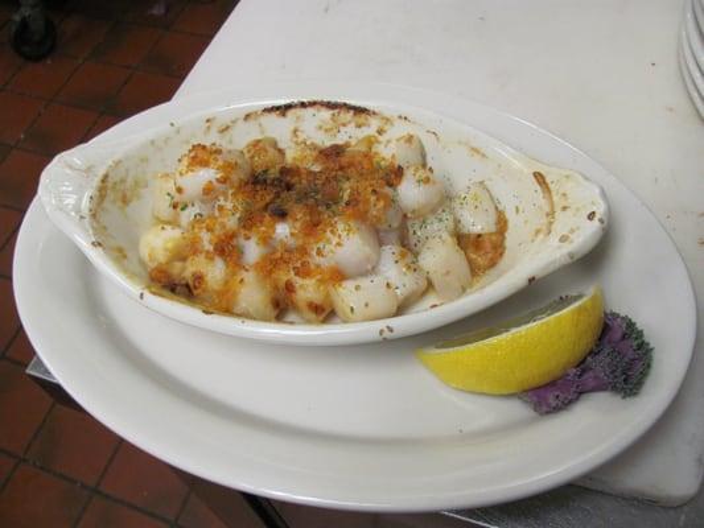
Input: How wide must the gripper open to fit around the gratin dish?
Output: roughly 11 centimeters
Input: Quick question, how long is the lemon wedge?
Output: roughly 7 centimeters
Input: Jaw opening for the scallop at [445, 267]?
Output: roughly 2 centimeters
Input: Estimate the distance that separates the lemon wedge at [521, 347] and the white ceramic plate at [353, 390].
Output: roughly 8 centimeters
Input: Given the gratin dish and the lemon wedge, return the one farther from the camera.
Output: the gratin dish
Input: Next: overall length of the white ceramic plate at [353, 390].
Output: roughly 26 centimeters
